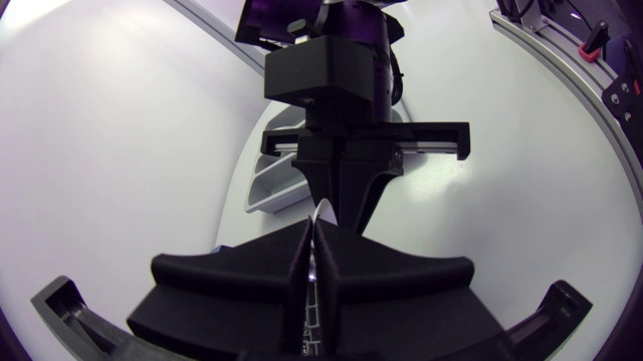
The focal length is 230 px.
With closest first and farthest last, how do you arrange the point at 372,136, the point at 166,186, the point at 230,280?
the point at 230,280
the point at 372,136
the point at 166,186

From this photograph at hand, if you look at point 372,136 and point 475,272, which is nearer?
point 372,136

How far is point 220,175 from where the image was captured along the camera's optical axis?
0.772 m

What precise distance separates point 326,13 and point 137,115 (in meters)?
0.742

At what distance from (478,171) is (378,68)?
190 millimetres

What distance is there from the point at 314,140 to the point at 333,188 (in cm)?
3.5

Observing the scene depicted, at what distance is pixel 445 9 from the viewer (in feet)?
1.351

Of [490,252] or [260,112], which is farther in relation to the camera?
[260,112]

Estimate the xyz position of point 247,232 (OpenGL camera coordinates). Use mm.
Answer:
(-158, -168, -523)

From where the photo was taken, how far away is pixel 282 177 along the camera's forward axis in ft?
1.617

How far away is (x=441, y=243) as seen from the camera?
0.218 metres

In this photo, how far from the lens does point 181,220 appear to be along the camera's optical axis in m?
0.587

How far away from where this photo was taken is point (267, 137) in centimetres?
19.5

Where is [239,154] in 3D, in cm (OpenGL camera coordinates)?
(-29.3, 3.5, -88.8)

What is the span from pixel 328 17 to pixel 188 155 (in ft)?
2.323

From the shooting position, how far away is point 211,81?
3.019 feet

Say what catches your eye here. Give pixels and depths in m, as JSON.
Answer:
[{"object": "silver drawer organizer", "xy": [263, 186], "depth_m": 0.508}]

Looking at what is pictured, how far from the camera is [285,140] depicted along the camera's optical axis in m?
0.191
